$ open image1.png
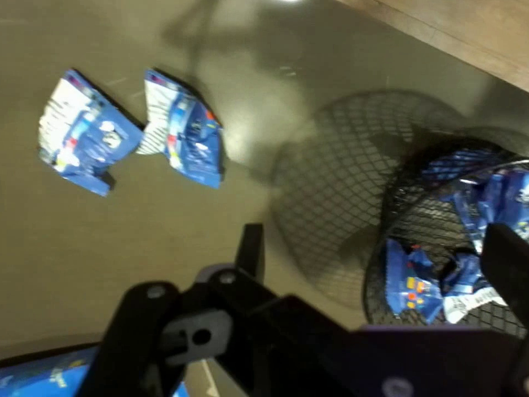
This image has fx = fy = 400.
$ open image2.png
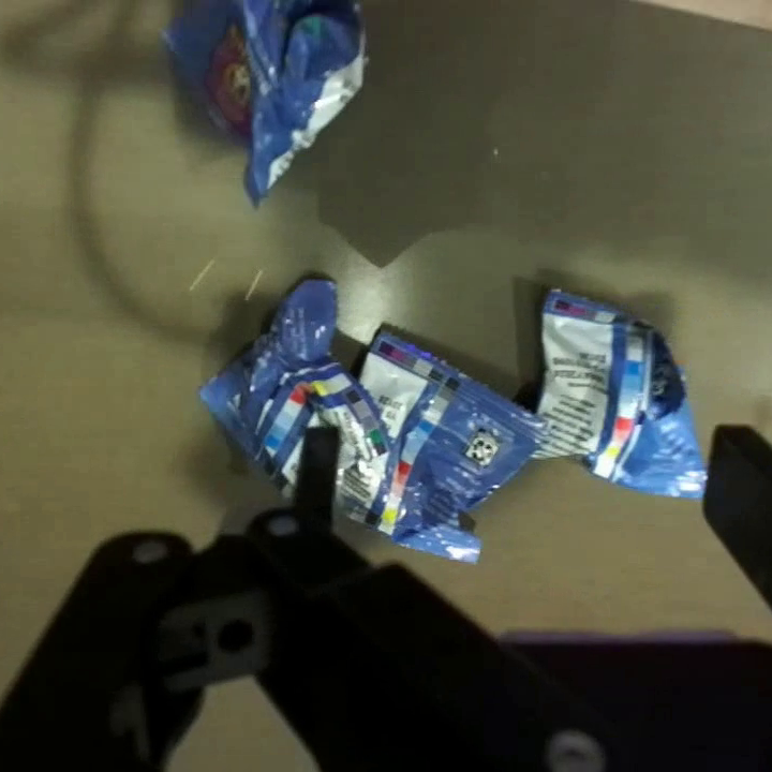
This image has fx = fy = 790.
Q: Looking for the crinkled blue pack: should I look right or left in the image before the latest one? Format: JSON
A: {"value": "left"}
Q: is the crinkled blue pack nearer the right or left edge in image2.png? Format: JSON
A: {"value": "right"}
